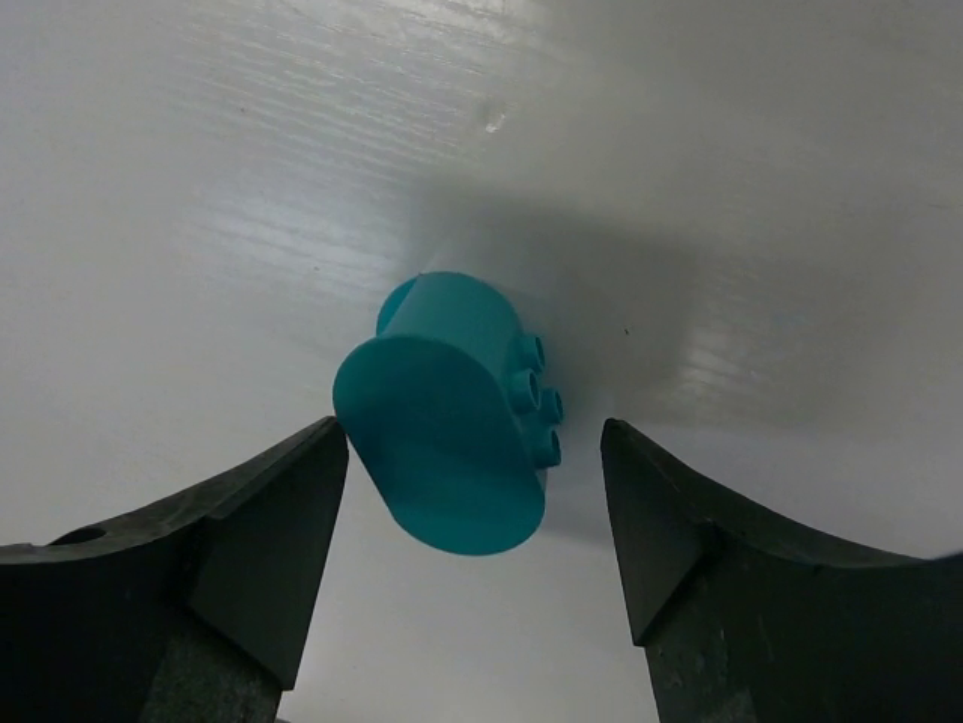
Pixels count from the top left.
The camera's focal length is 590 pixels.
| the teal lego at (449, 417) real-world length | 3 in |
